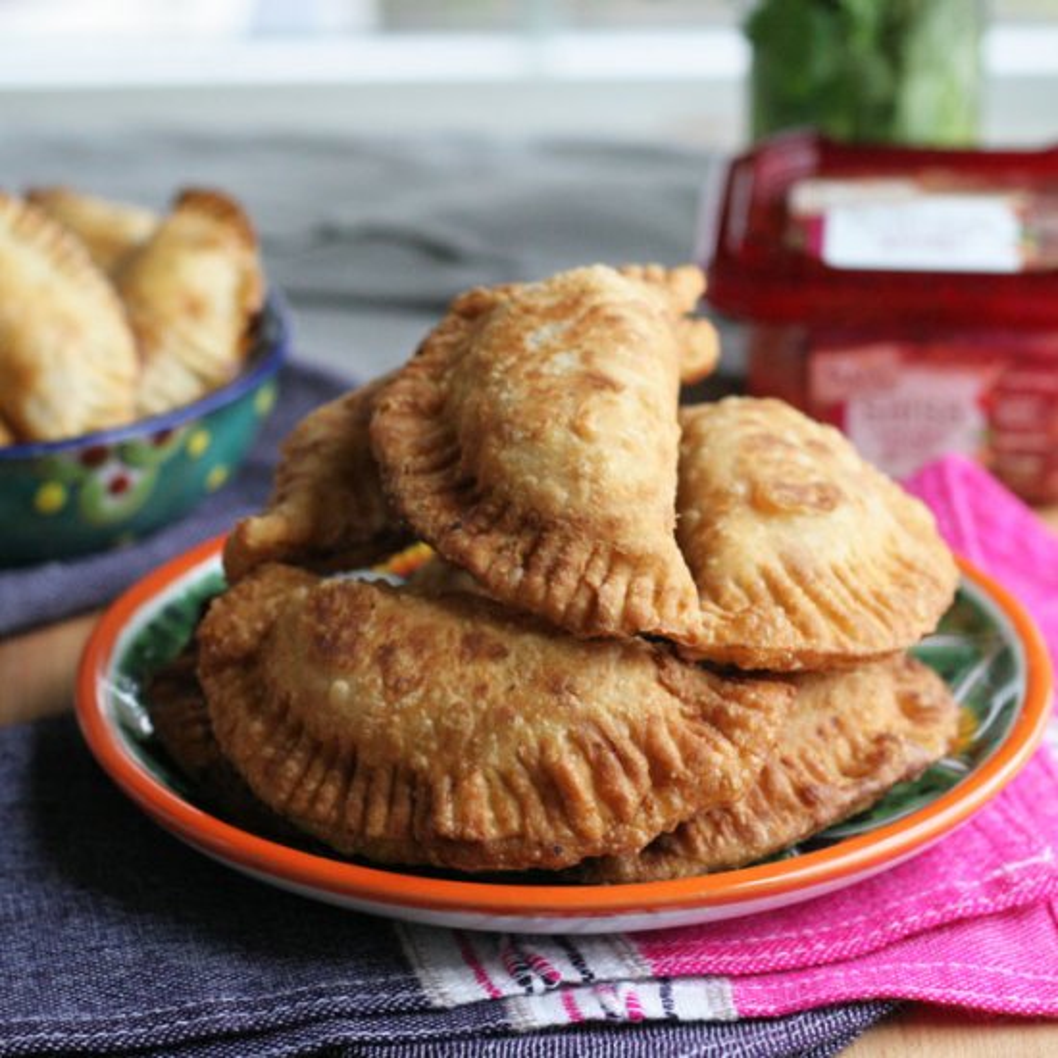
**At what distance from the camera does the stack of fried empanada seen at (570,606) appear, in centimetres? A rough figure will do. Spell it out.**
fifty-three centimetres

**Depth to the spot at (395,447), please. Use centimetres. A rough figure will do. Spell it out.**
fifty-six centimetres

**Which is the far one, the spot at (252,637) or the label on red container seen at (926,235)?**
the label on red container seen at (926,235)

